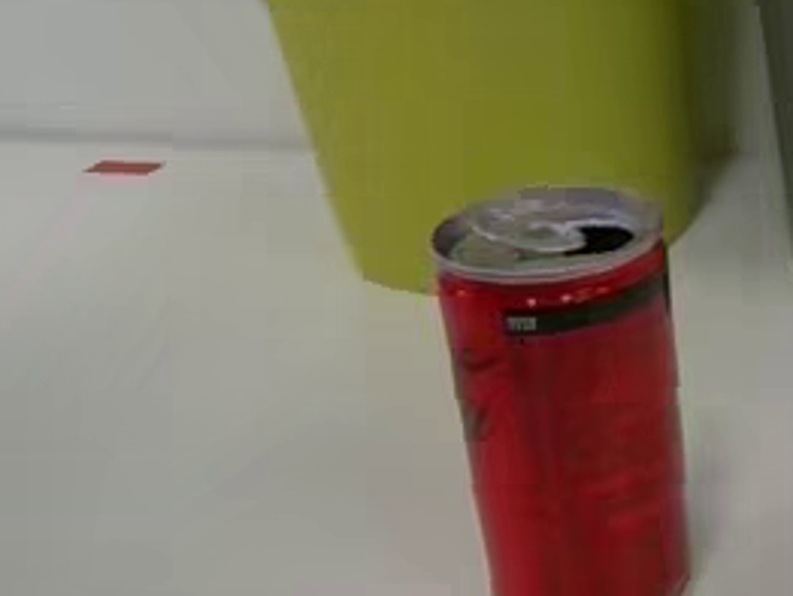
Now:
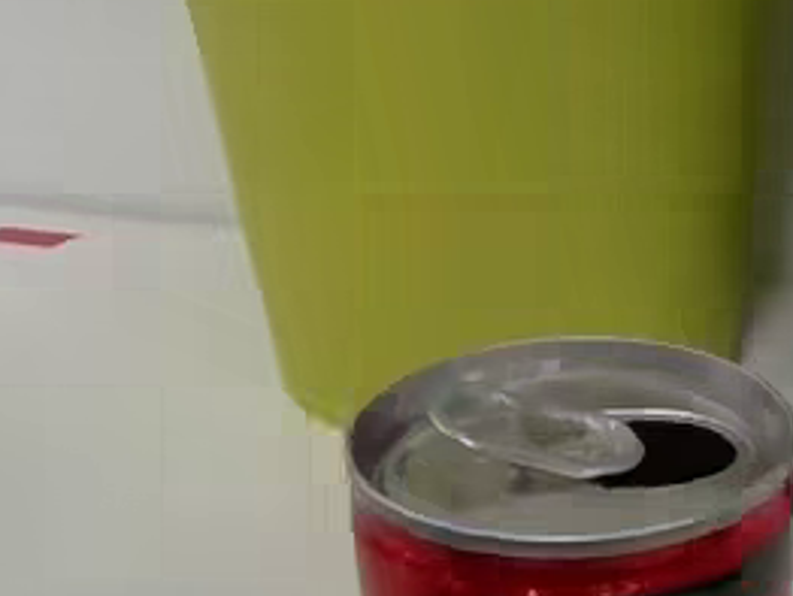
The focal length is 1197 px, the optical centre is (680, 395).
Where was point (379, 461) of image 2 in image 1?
[449, 251]
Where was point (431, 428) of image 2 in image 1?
[473, 233]
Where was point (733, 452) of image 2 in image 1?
[631, 235]
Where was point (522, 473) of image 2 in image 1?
[521, 253]
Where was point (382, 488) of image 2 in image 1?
[451, 259]
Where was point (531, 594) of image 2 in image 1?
[529, 302]
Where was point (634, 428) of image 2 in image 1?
[580, 229]
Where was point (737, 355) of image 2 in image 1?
[695, 218]
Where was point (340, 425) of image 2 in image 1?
[398, 286]
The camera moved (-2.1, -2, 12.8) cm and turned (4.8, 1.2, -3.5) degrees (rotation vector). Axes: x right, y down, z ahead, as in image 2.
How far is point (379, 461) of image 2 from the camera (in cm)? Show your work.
Same point in image 1: (449, 251)
Lens distortion: small
With the camera's turn undone = (449, 251) rotated by (-4.8, -1.2, 3.5) degrees = (431, 337)
Parallax in y = 337 - 461 = -124 px
Pixels from centre = 337 - 395 = -58 px
Depth = (focal length * move down - pixels from centre * move ahead) / parallax = (1197 * (-2) - (-58) * 12.8) / (-124) = (-2394 - (-742.4)) / (-124) = -1651.6 / (-124) = 13.3 cm
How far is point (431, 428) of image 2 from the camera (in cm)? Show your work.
Same point in image 1: (473, 233)
Lens distortion: small
With the camera's turn undone = (473, 233) rotated by (-4.8, -1.2, 3.5) degrees = (456, 321)
Parallax in y = 321 - 428 = -107 px
Pixels from centre = 321 - 395 = -74 px
Depth = (focal length * move down - pixels from centre * move ahead) / parallax = (1197 * (-2) - (-74) * 12.8) / (-107) = (-2394 - (-947.2)) / (-107) = -1446.8 / (-107) = 13.5 cm
